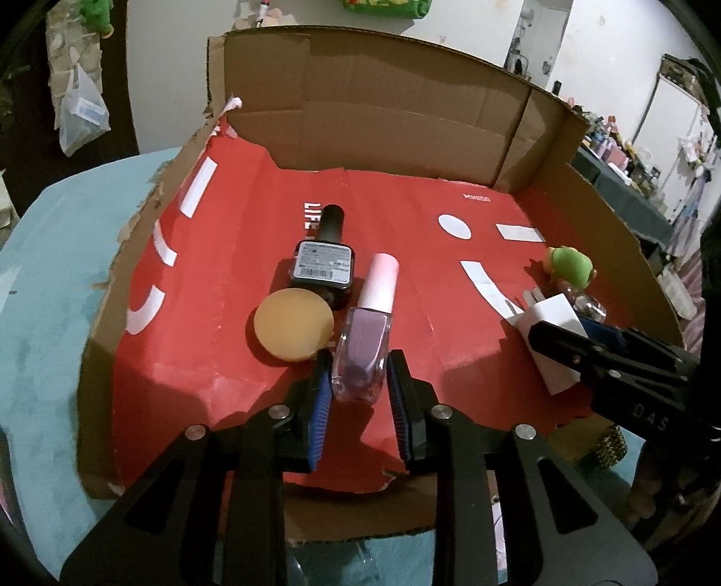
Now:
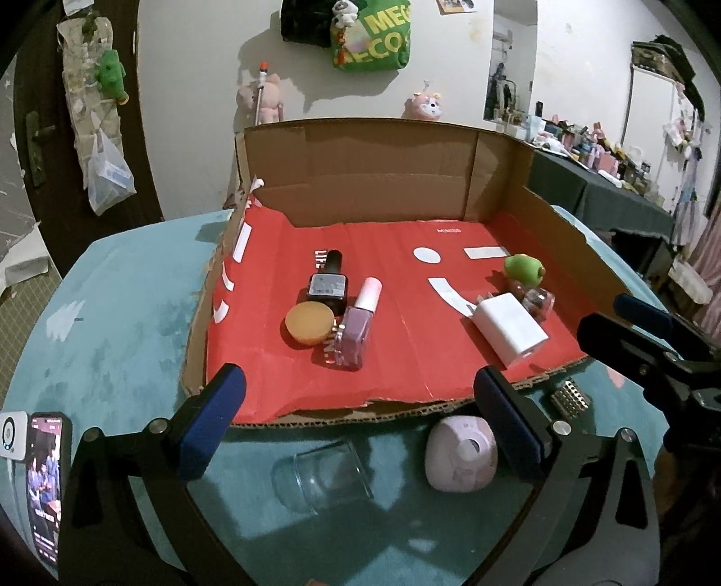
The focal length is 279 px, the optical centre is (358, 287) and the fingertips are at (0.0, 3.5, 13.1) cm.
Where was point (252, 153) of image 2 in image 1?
[232, 64]
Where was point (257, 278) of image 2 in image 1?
[215, 244]
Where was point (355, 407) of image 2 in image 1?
[367, 493]
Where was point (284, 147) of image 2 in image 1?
[277, 58]
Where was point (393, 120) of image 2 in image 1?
[429, 44]
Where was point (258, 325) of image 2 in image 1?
[211, 324]
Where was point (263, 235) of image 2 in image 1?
[232, 176]
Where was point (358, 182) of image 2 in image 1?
[372, 116]
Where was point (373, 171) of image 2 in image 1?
[394, 106]
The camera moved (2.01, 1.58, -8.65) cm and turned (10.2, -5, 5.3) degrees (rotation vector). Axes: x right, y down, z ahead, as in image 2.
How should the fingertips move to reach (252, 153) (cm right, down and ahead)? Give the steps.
Same point in image 1: (232, 64)
Lens distortion: too large to triangulate
Depth: about 27.4 cm
Right of the camera: about -12.0 cm
Down from the camera: about -15.2 cm
Offset = (right, down, depth) - fingertips = (-12.0, -15.2, 27.4) - (0.0, 3.5, 13.1) = (-12.0, -18.7, 14.3) cm
Is that point where the fingertips would close? no
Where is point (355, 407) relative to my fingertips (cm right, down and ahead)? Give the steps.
Same point in image 1: (367, 493)
Lens distortion: too large to triangulate
Depth: about 15.4 cm
Right of the camera: about -0.1 cm
Down from the camera: about 7.1 cm
Offset = (right, down, depth) - fingertips = (-0.1, 7.1, 15.4) - (0.0, 3.5, 13.1) = (-0.1, 3.6, 2.3) cm
Is that point where the fingertips would close? no
